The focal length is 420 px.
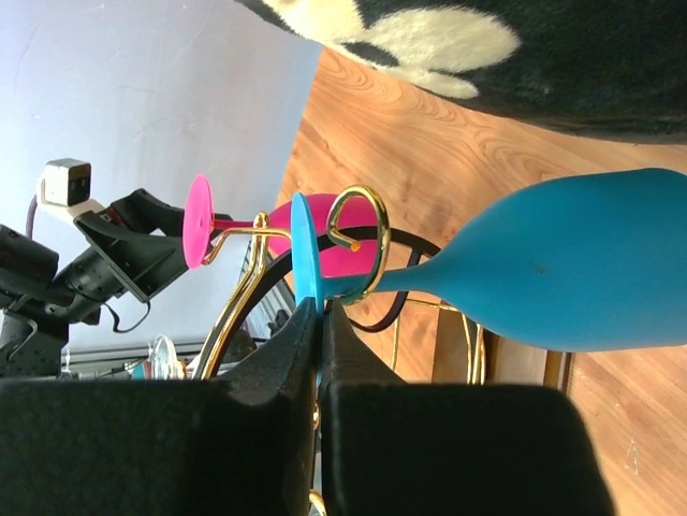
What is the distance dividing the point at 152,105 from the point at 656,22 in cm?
70.9

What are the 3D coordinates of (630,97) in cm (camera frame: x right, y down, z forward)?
(11.2, -6.1, 15.9)

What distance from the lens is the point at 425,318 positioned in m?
0.48

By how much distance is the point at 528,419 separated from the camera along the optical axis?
1.28 inches

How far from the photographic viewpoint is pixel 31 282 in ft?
1.38

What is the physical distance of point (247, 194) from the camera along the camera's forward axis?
849mm

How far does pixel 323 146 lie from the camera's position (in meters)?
0.68

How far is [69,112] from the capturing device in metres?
0.63

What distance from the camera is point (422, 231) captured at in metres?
0.49

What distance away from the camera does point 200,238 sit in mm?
323

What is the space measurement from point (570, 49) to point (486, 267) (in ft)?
0.26

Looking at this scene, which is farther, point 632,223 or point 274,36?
point 274,36

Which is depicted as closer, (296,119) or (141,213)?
(141,213)

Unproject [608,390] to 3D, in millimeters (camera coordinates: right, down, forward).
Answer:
(205, 104, 317)

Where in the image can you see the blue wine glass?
[580, 269]

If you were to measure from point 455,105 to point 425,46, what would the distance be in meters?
0.33

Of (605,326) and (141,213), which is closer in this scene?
(605,326)

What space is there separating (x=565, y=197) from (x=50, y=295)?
0.48 metres
